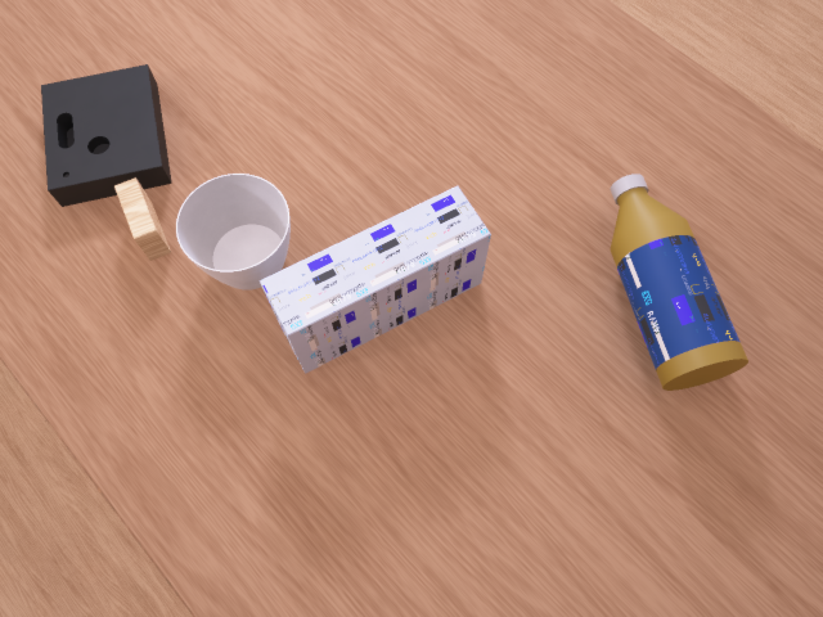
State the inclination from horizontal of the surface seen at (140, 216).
about 1°
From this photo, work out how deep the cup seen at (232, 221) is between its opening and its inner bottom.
about 6 cm
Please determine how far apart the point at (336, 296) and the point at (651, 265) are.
about 25 cm
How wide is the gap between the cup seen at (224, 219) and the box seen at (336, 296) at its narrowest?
about 3 cm
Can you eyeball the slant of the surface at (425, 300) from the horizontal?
about 90°
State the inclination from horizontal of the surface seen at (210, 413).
about 0°
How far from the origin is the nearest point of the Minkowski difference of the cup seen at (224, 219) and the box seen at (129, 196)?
about 3 cm
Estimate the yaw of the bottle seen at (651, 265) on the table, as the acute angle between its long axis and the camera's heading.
about 12°
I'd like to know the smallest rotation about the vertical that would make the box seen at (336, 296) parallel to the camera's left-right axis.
about 29°
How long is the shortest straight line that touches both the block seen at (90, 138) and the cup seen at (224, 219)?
about 7 cm
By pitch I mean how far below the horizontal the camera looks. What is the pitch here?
about 67°
